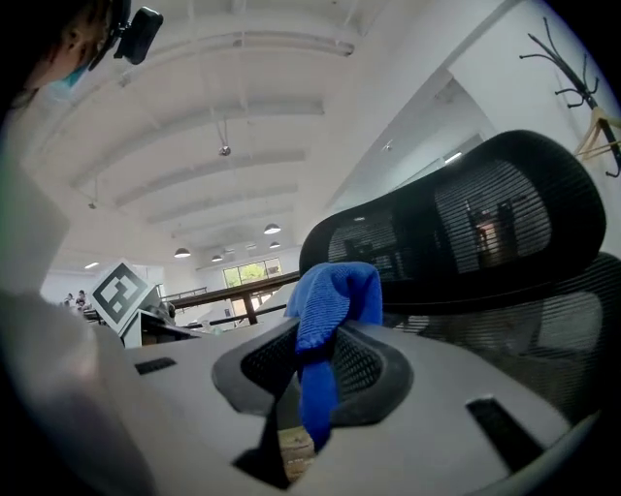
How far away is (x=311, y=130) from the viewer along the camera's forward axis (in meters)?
2.624

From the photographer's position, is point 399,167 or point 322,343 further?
point 399,167

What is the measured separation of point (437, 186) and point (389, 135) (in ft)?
5.803

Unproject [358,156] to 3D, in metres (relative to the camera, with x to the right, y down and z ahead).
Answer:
(0.581, -1.182, 1.722)

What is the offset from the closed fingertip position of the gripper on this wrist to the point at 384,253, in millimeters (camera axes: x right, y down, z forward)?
(100, -43, 76)

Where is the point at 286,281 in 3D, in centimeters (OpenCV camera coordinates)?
(-21.3, 27.4, 109.7)

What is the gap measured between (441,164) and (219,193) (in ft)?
17.865

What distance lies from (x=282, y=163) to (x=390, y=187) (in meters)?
2.870

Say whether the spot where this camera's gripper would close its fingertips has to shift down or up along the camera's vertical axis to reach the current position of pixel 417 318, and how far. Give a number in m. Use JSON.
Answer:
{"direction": "down", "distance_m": 0.038}

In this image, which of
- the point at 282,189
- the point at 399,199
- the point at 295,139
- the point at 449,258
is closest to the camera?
the point at 449,258

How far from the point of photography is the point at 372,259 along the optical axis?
193 mm

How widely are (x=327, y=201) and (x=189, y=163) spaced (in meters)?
3.225

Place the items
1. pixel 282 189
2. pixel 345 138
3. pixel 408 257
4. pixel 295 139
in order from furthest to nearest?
pixel 282 189 > pixel 295 139 > pixel 345 138 > pixel 408 257

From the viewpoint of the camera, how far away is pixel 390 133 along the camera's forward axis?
4.145 feet

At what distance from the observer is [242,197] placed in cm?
415.7

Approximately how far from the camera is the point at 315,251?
0.235m

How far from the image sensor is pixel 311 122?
2.348 metres

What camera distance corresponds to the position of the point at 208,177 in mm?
2985

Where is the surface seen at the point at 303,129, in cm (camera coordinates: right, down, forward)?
(-23.1, -239.1, 254.1)

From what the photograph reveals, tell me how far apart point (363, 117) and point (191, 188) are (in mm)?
4171

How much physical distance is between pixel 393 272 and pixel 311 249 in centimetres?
12.6

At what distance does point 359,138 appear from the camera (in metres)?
1.581

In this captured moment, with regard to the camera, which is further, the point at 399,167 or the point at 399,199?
the point at 399,167

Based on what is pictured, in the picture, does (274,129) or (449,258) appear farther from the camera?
(274,129)

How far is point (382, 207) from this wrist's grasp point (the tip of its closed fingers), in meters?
0.181

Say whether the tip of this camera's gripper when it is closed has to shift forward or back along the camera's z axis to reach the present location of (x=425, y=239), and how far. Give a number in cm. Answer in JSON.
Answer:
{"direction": "forward", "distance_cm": 4.1}

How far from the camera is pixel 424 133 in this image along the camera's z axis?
2.096 meters
